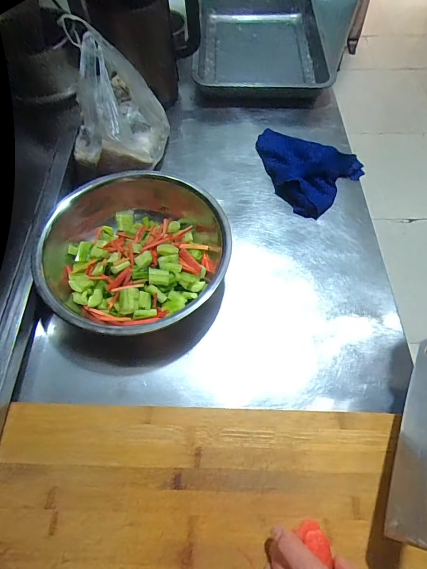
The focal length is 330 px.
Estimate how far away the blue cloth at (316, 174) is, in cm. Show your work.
Opposite edges: (263, 131), (334, 201)
True span ≈ 17.9 cm
Apparent span = √((334 - 263)² + (201 - 131)²) = 100 px
Depth = focal length · true span / apparent span = 330 · 17.9 / 100 = 59.1 cm
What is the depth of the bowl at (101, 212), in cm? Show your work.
Opposite edges: (32, 254), (232, 253)
True span ≈ 28.4 cm
Apparent span = √((232 - 32)² + (254 - 253)²) = 200 px
Depth = focal length · true span / apparent span = 330 · 28.4 / 200 = 46.9 cm
